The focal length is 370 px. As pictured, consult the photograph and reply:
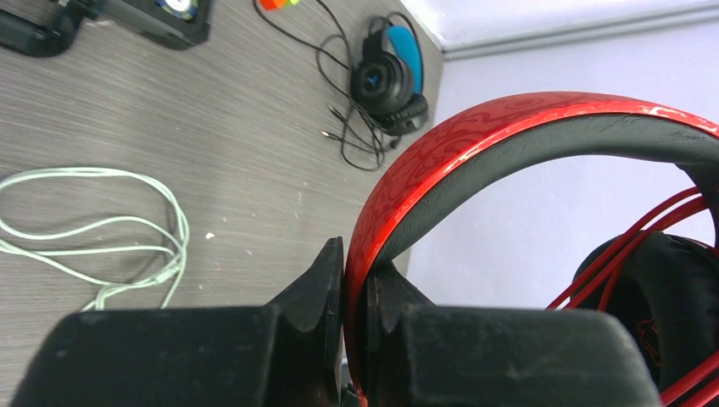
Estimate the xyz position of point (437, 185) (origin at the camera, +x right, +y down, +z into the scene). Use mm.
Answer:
(20, -5, 95)

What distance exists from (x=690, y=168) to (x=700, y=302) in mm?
46

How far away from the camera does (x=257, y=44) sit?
1.563 ft

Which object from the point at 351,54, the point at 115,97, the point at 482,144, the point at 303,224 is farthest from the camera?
the point at 351,54

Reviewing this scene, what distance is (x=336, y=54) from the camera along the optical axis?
599mm

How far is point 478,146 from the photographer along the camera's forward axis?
9.1cm

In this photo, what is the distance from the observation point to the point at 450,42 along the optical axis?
0.891 m

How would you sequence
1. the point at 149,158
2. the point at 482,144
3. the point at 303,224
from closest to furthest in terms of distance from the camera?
1. the point at 482,144
2. the point at 149,158
3. the point at 303,224

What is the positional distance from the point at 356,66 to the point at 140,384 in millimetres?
660

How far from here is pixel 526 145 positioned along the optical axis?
0.094 metres

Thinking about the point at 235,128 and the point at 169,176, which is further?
the point at 235,128

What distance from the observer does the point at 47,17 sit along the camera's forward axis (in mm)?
302

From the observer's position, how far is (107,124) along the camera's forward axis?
35.1 centimetres

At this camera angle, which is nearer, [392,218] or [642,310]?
[392,218]

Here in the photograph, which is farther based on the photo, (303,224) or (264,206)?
(303,224)

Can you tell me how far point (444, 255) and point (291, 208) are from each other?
1.415 feet

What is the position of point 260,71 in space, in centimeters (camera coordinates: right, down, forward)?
(-13.1, -17.8, 48.5)

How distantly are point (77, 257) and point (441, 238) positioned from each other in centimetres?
68.5

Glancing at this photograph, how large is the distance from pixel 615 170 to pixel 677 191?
3.87 inches

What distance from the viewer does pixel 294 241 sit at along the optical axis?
563 millimetres

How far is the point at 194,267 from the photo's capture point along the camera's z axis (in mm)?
437

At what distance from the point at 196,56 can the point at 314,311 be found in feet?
1.404

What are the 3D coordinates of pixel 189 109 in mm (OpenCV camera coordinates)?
(-193, -109, 414)
